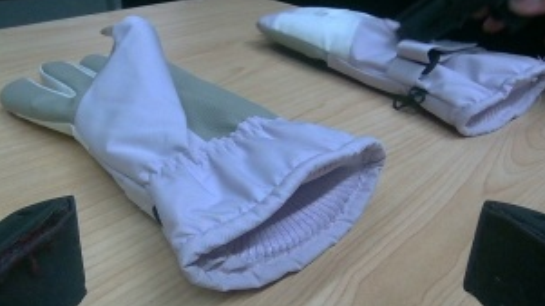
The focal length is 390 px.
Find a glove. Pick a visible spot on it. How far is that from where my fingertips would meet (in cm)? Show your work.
Where the fingertips would meet: pixel (270, 225), depth ~ 11.4 cm
Glove: pixel (475, 86), depth ~ 26.1 cm
Forward = object depth - fingertip depth = 26.1 - 11.4 = 14.7 cm
Right of the fingertips ~ 15.0 cm
Down from the fingertips ~ -8.4 cm
Distance = sqrt(forward**2 + right**2 + down**2) = sqrt(14.7**2 + 15.0**2 + (-8.4)**2) = 22.6 cm
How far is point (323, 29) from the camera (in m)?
0.347
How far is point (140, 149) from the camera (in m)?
0.178
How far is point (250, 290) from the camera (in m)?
0.159
